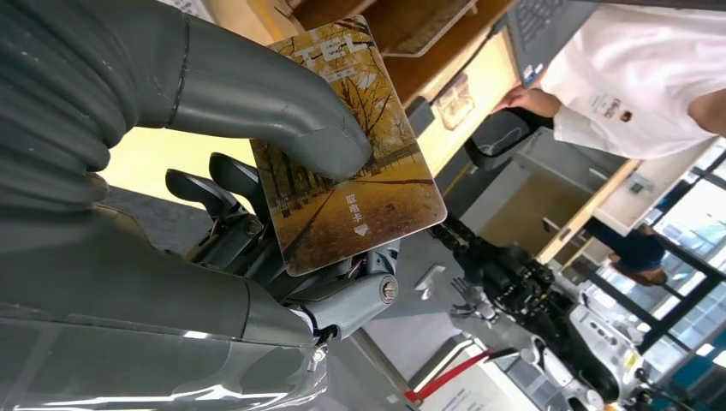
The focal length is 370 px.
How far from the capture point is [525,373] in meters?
6.60

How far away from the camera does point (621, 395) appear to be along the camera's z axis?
1619 mm

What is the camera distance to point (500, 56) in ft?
1.75

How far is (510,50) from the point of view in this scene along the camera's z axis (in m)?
0.54

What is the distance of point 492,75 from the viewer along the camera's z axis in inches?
21.62
